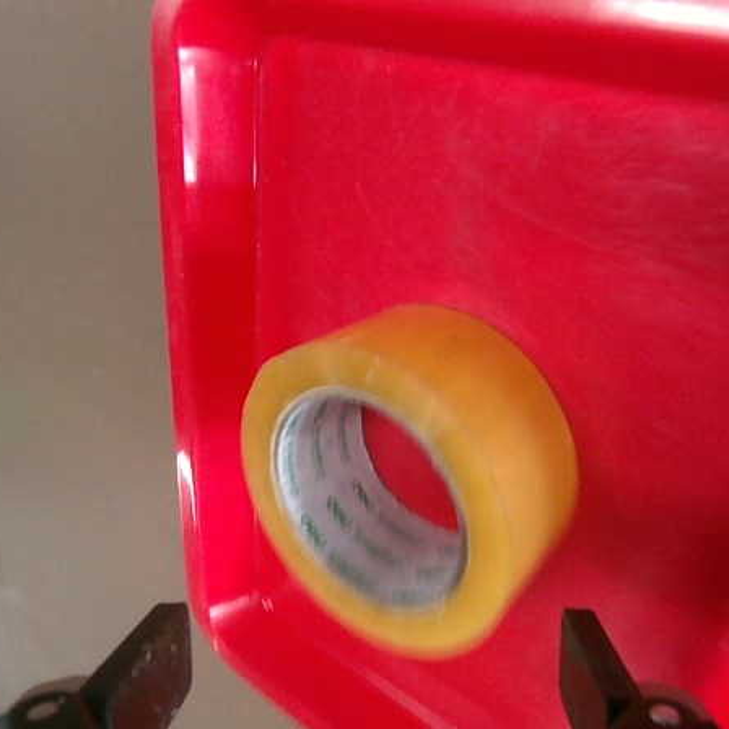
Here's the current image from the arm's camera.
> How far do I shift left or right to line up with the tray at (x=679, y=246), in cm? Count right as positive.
7.9
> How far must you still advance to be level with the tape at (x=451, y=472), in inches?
0.6
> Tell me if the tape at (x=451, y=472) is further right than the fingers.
yep
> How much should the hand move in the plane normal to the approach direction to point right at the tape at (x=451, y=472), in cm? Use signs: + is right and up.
[1.9, 3.6]
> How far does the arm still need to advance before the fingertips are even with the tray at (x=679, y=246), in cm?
1.2
